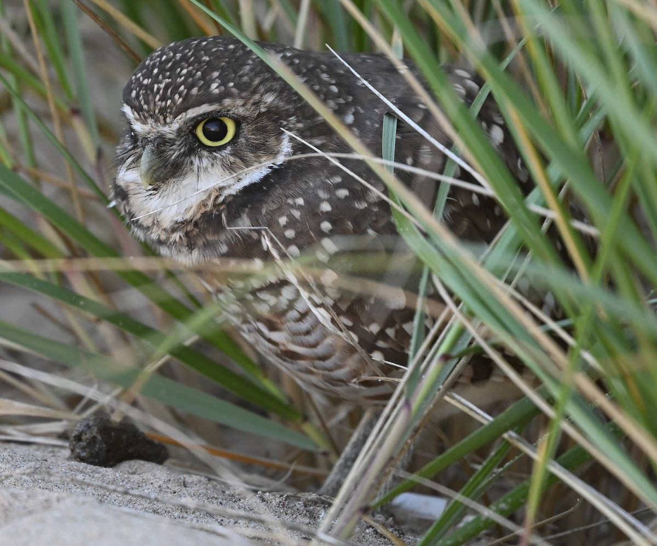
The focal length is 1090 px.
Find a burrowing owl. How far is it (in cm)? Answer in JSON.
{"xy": [294, 197], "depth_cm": 33.0}
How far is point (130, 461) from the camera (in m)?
0.351
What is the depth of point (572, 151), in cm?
24.0
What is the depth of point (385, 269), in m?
0.318
